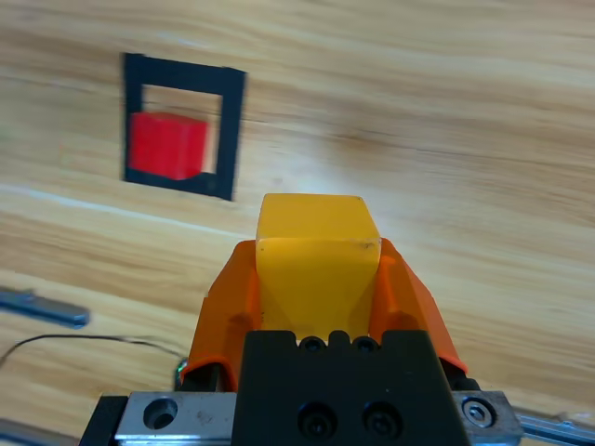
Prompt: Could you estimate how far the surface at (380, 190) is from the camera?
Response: 28.6 cm

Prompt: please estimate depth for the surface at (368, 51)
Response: 25.5 cm

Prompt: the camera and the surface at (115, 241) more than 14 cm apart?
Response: Yes

